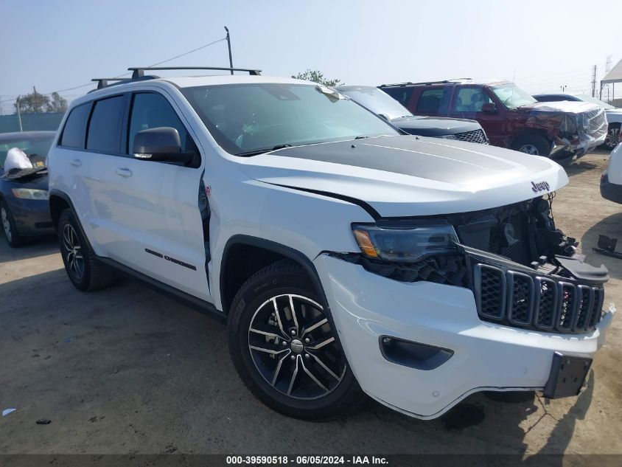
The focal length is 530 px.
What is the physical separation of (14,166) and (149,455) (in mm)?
6045

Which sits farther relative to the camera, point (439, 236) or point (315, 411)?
point (315, 411)

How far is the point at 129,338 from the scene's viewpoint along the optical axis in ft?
13.5

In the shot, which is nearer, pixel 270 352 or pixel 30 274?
pixel 270 352

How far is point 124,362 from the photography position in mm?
3728

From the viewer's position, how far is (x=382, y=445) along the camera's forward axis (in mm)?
2690

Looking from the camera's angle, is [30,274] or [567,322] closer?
[567,322]

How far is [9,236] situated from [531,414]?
7192 mm

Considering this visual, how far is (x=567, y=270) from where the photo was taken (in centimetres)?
259

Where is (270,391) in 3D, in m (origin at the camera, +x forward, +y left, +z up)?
(2.89, 0.22, -0.86)

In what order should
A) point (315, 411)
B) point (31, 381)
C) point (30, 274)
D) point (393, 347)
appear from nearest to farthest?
point (393, 347)
point (315, 411)
point (31, 381)
point (30, 274)

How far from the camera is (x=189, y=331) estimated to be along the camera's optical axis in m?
4.18

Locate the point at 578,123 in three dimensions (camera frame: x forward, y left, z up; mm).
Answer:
(10613, -5377, 2210)

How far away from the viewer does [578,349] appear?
7.53 feet

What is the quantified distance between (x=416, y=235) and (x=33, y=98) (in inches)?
1316

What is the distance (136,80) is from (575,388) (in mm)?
3657

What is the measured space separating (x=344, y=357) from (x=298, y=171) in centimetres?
98

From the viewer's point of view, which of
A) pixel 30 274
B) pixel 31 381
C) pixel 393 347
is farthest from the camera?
pixel 30 274

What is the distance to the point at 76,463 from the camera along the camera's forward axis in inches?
105

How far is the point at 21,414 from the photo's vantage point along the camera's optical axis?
3139 millimetres

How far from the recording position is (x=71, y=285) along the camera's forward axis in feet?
18.1

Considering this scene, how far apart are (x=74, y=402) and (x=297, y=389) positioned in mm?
1439

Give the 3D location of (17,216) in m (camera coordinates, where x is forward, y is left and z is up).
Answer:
(7.09, 3.95, 0.23)
